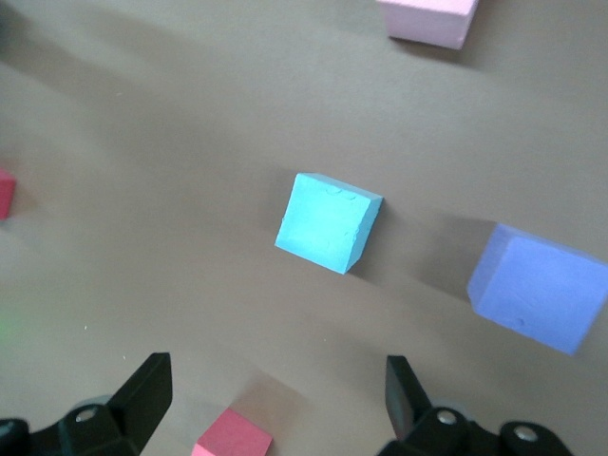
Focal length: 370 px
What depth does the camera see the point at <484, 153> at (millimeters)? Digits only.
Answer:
289
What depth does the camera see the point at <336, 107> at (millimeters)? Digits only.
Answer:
323
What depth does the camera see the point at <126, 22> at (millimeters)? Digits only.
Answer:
384
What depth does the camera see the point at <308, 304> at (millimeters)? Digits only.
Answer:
355
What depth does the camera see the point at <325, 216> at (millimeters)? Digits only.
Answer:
272
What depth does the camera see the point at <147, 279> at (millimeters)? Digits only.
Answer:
417
